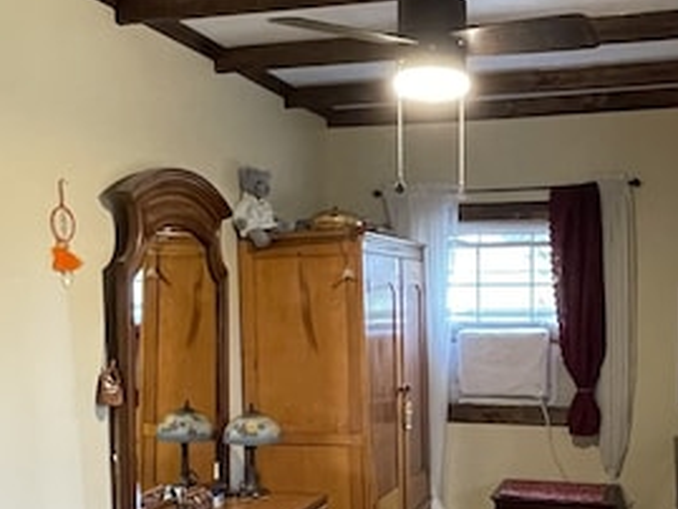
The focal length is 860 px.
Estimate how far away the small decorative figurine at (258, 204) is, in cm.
358.0
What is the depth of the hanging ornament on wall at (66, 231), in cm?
258.0
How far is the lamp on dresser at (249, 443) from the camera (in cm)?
325.0
